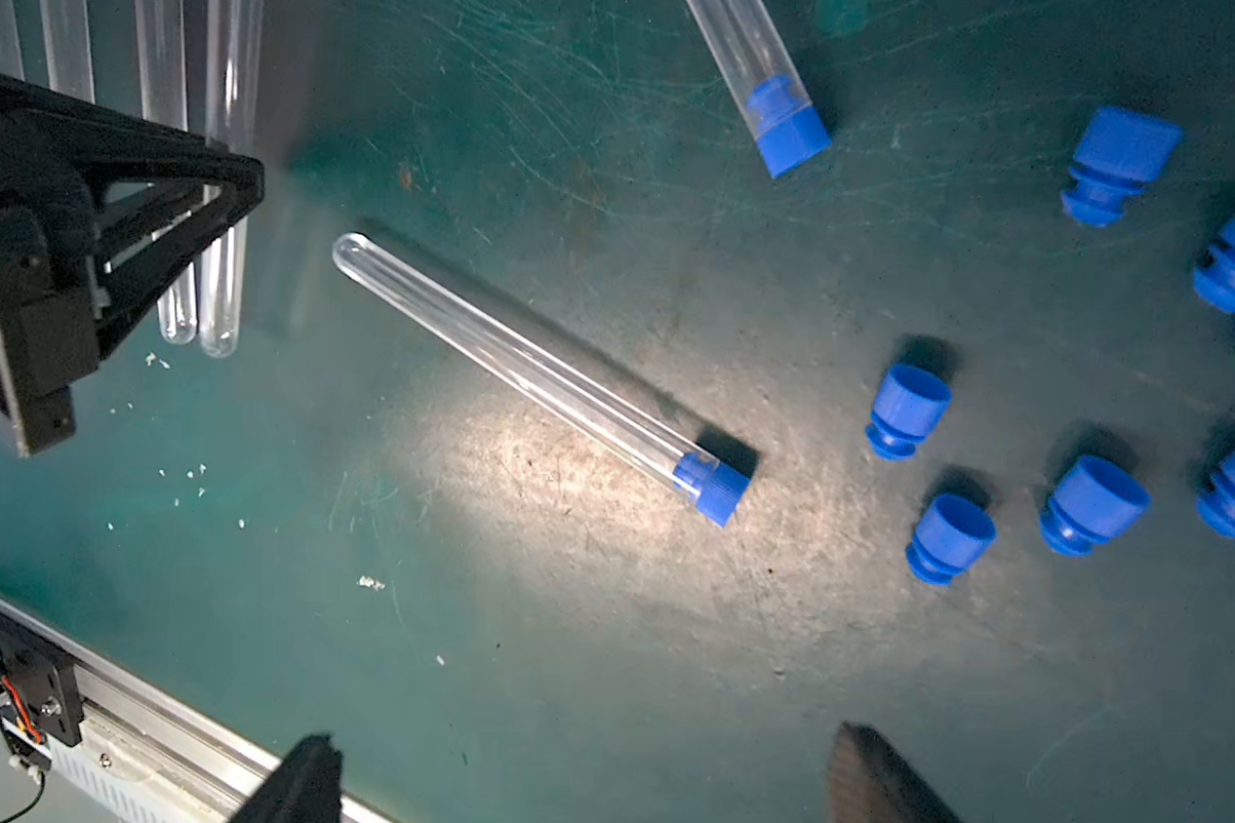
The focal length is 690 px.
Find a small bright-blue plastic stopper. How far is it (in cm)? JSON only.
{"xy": [909, 404], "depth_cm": 16.8}
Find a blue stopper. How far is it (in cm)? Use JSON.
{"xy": [1093, 507], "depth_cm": 15.7}
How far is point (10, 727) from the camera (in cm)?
53.2
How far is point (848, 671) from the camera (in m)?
0.209
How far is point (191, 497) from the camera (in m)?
0.342
